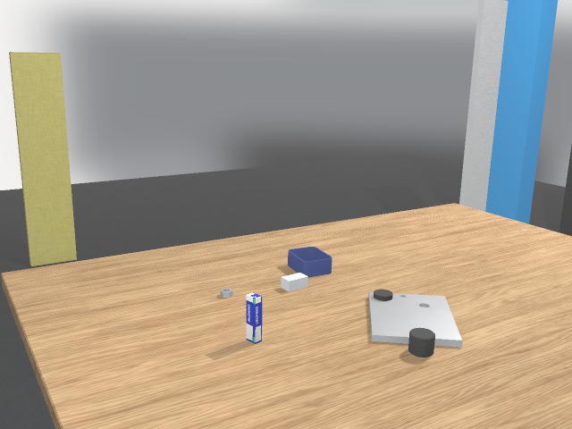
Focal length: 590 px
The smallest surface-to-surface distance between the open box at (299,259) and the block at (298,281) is 3.2 cm.
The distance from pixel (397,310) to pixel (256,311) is 25.6 cm.
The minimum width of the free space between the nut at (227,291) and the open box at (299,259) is 16.2 cm.
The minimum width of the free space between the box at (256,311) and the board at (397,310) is 16.6 cm.
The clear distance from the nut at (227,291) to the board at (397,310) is 24.2 cm.
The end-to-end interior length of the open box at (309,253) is 7.9 cm.
